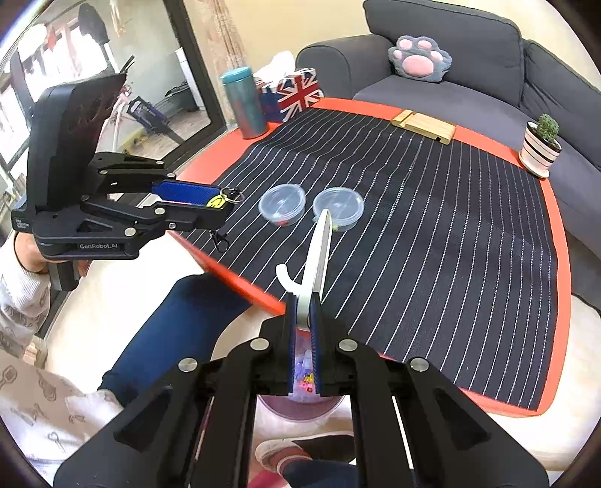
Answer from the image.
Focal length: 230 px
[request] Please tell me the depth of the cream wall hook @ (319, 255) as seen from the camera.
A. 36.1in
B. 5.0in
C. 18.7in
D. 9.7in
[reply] B
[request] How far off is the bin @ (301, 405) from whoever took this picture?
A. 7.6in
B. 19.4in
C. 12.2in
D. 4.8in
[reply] B
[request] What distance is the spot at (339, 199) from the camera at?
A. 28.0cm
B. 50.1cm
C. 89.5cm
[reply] A
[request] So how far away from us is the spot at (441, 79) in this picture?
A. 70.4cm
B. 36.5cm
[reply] A
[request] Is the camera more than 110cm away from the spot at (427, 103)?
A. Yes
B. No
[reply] B
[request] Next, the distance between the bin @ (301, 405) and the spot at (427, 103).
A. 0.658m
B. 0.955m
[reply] B
